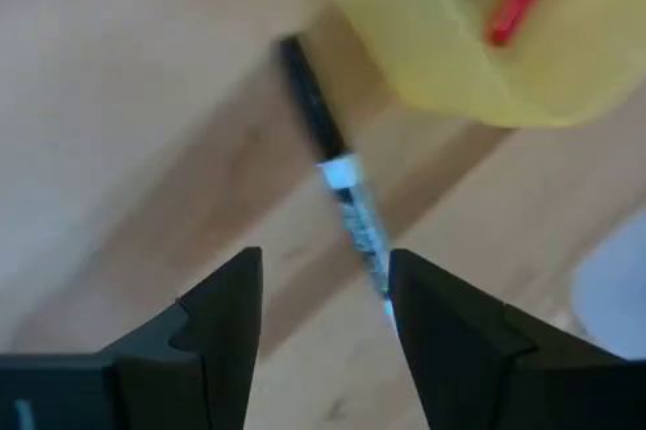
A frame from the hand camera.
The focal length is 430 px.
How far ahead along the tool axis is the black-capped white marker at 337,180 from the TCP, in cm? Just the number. 6.0
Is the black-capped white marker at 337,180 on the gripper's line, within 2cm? Yes
